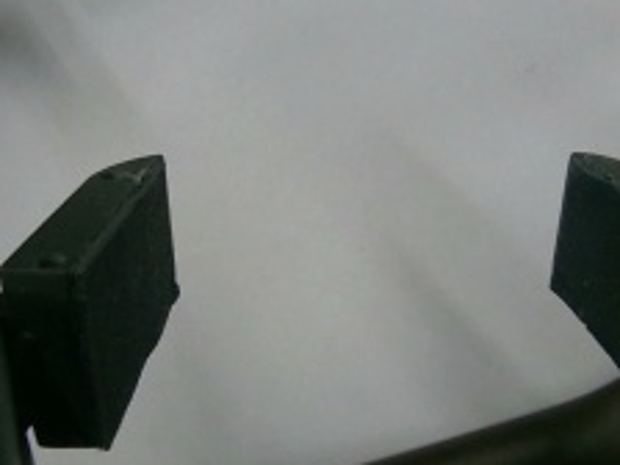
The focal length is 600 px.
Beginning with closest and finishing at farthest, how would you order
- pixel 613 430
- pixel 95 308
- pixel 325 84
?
pixel 95 308, pixel 613 430, pixel 325 84

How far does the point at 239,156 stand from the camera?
0.205 m

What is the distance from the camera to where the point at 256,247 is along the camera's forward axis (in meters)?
0.188

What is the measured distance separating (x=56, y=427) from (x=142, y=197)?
0.105 ft

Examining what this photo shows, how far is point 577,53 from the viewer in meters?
0.186

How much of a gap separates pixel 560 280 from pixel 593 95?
0.100m

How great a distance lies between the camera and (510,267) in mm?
163

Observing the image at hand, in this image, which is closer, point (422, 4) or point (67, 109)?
point (422, 4)

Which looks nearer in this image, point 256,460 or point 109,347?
point 109,347

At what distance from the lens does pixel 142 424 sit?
0.569 ft

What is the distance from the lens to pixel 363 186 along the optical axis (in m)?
0.187

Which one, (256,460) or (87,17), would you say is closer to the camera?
(256,460)

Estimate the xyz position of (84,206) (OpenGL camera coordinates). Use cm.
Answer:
(-3.1, 0.4, -8.3)

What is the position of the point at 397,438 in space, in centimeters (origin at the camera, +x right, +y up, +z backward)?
(2.2, -5.2, -15.2)

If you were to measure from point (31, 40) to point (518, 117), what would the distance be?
0.212m

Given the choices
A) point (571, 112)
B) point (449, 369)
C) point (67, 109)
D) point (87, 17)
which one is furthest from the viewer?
point (87, 17)

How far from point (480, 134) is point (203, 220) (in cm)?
9.2

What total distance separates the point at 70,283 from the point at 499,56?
0.166m

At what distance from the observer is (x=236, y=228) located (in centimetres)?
19.3

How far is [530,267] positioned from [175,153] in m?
0.125

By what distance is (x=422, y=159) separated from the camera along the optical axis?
0.185 meters

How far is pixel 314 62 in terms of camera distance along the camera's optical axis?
215 millimetres

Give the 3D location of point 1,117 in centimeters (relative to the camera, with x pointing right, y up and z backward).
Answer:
(-12.7, 4.8, -24.9)
